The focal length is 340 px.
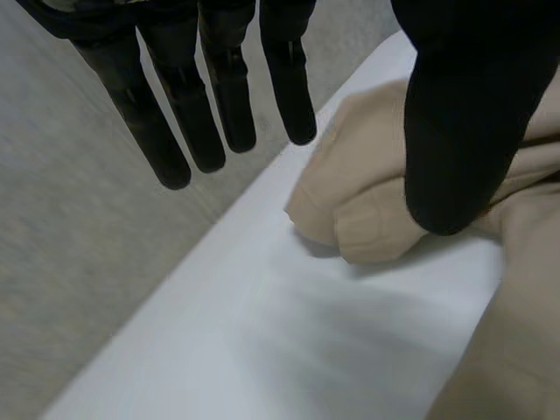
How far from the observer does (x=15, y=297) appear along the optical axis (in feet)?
1.622

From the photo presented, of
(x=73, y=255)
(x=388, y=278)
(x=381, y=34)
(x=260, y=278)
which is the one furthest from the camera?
(x=381, y=34)

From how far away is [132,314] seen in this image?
57.5 cm

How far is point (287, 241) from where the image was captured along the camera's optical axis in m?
0.390

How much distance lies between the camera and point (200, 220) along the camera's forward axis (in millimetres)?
638

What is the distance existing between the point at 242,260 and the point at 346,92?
1.558 feet

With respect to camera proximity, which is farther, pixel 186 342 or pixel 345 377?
pixel 186 342

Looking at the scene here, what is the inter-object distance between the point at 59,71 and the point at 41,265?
29.8cm

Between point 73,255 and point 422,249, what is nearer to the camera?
point 422,249

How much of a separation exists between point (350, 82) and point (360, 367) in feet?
2.288

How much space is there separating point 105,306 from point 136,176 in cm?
22.0

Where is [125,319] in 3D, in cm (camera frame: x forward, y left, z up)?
(57.0, 25.9, -17.9)

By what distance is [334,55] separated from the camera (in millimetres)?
807

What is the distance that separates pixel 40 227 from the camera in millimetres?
511

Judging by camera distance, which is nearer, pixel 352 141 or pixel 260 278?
pixel 352 141

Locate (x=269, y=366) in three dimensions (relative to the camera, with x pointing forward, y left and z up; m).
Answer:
(0.257, 0.009, -0.115)

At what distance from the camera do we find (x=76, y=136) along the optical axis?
53.5cm

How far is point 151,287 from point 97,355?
0.130 m

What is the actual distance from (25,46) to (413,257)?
0.604 m

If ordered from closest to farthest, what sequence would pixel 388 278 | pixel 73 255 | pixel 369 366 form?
1. pixel 369 366
2. pixel 388 278
3. pixel 73 255

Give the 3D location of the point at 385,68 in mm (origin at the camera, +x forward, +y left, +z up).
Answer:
(662, -203, 280)

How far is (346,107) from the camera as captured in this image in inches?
12.81

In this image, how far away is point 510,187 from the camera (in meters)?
0.223
